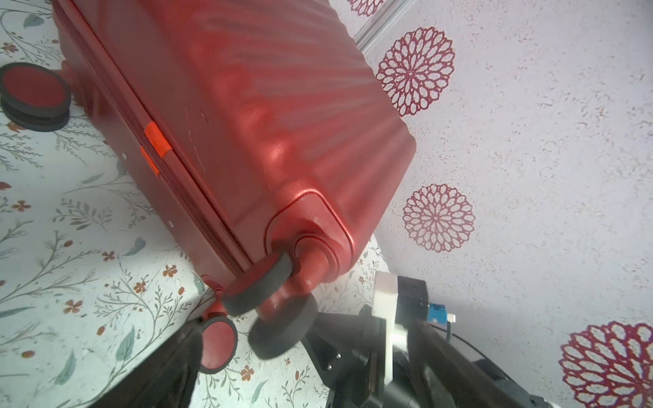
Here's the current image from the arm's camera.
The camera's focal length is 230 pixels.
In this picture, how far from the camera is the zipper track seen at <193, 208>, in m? The zipper track seen at <193, 208> sits about 0.20 m away.
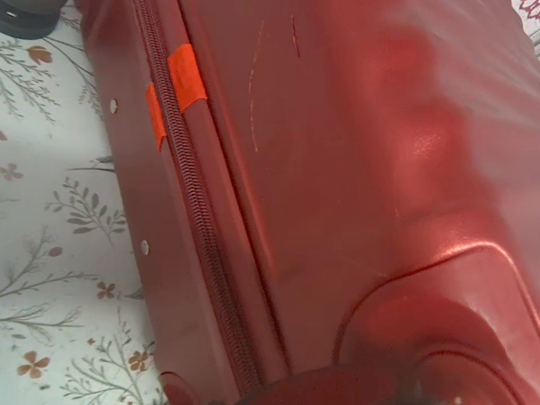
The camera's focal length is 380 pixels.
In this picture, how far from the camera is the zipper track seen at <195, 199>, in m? The zipper track seen at <195, 199> sits about 0.18 m away.
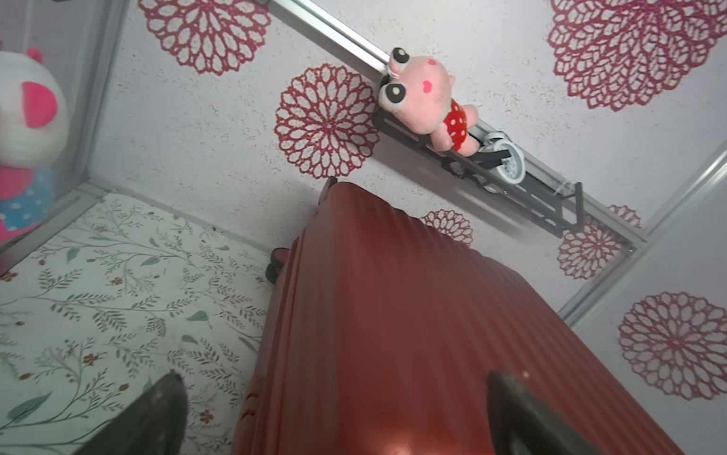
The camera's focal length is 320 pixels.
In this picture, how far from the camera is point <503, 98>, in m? Point <503, 98> sits about 0.61 m away.
